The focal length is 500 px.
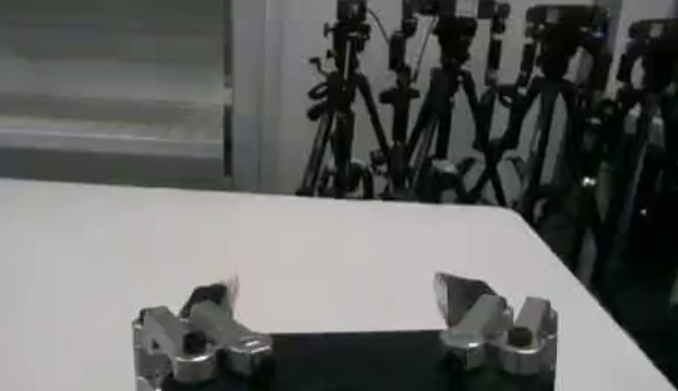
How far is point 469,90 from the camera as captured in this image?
126.0cm

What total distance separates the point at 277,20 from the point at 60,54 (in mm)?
644

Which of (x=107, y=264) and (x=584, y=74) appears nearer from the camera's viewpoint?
(x=107, y=264)

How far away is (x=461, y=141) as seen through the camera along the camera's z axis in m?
1.472

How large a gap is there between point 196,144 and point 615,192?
104.8 cm

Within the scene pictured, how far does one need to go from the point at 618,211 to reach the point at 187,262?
3.740 feet

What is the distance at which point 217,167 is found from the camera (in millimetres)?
1467

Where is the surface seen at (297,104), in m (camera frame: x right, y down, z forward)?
(-0.138, -0.298, 1.612)

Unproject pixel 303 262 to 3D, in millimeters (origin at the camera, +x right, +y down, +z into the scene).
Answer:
(-37, 68, 508)

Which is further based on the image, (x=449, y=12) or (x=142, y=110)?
(x=142, y=110)

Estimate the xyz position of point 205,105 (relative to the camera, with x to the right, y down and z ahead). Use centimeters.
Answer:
(-39.0, -26.2, 143.5)

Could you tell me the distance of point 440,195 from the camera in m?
1.295

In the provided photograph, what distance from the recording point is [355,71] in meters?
1.081

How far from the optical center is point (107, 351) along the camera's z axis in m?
0.364

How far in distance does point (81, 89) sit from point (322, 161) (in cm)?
77.9

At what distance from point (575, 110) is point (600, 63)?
0.455ft

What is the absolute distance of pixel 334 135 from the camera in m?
1.130

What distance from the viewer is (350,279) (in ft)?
1.594

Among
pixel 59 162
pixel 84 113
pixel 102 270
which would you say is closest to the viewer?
pixel 102 270

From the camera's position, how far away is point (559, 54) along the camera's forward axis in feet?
4.006

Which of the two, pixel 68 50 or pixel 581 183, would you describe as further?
pixel 68 50

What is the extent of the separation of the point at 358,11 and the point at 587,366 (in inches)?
33.96

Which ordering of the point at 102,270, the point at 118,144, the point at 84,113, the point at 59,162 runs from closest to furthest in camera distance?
1. the point at 102,270
2. the point at 118,144
3. the point at 84,113
4. the point at 59,162
